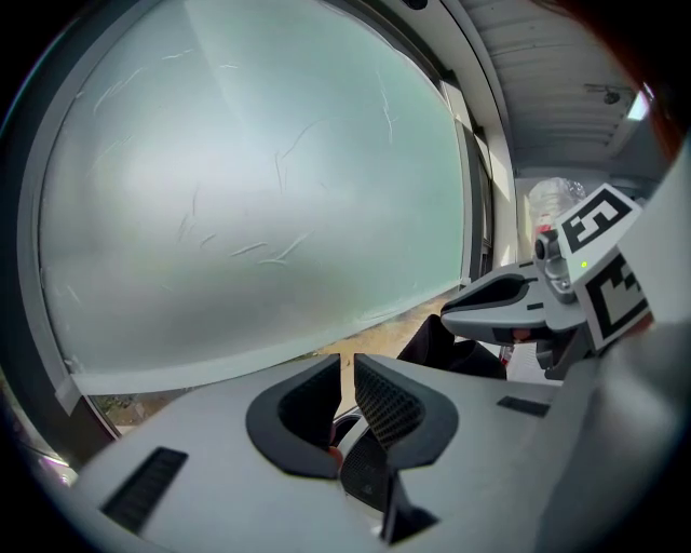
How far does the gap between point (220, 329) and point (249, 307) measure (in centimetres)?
6.4

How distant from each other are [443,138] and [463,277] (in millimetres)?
832

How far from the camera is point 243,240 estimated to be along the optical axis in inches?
9.13

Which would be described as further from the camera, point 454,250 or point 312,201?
point 454,250

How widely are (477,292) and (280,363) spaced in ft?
1.167

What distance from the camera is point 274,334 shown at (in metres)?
0.285

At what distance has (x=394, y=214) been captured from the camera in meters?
0.446

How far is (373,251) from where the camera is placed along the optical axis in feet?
1.350

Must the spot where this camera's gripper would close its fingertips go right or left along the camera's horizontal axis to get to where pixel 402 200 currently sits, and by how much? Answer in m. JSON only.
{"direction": "right", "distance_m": 0.162}

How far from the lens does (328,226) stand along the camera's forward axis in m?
0.323

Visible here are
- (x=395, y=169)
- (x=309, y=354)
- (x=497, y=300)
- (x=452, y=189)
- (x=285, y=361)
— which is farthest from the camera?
(x=452, y=189)

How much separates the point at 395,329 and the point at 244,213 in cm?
61.8

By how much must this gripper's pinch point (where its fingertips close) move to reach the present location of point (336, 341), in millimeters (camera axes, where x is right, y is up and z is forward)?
(-34, -109, 271)

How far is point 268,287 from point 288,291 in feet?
0.127

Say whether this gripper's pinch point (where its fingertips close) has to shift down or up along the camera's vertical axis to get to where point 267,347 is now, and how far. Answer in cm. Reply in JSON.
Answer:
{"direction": "down", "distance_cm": 8.3}

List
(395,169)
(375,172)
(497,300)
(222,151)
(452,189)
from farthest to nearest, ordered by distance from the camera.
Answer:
(452,189)
(395,169)
(375,172)
(222,151)
(497,300)

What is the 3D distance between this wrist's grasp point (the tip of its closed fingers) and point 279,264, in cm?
21.9

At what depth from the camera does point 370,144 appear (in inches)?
14.13

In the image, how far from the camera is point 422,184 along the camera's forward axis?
0.531m

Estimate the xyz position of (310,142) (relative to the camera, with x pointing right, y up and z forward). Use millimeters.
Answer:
(-72, 265, 267)

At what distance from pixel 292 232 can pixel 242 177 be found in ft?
0.411

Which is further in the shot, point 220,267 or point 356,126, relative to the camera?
point 356,126

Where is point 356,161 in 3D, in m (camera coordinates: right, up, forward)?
(0.024, 0.271, 0.341)

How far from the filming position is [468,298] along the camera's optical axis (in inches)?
6.17

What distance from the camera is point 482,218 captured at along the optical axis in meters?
0.830

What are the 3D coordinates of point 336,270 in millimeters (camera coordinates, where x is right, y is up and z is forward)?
(-23, 10, 350)

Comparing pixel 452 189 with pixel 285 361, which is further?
pixel 452 189
